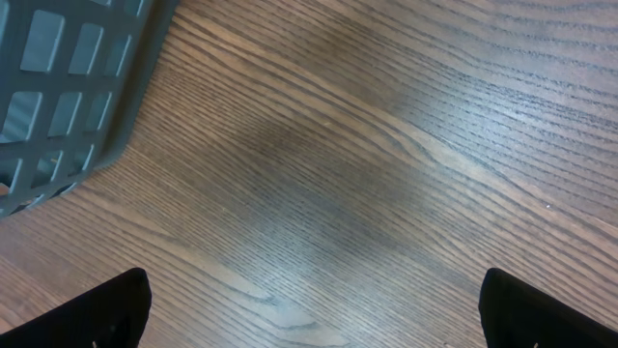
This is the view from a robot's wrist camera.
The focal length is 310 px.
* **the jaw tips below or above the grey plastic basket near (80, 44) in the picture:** Below.
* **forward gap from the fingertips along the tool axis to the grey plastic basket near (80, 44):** 4 in.
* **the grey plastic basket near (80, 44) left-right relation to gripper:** Left.
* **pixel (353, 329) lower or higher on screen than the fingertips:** Lower.
